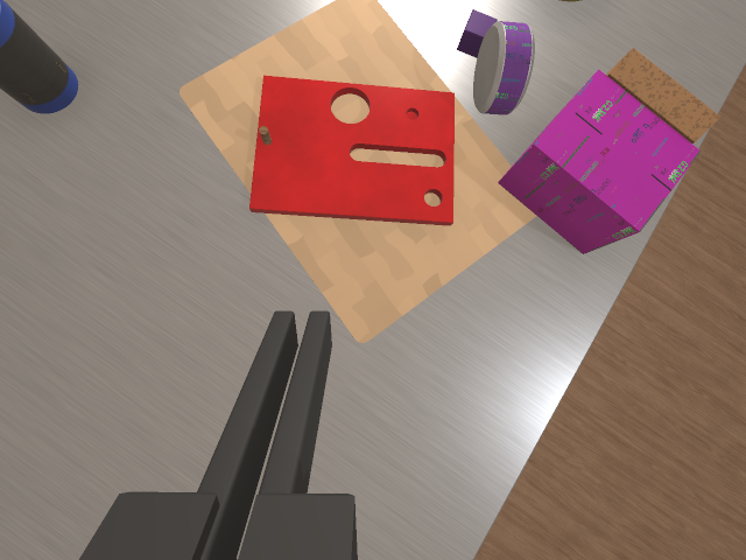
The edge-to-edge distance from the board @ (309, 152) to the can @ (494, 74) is 2.3 cm.
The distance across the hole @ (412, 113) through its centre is 1.4 cm.
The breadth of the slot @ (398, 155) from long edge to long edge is 2.0 cm.
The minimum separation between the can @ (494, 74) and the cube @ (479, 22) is 0.6 cm.
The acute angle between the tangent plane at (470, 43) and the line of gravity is 0 deg.
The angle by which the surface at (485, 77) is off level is 90 deg.
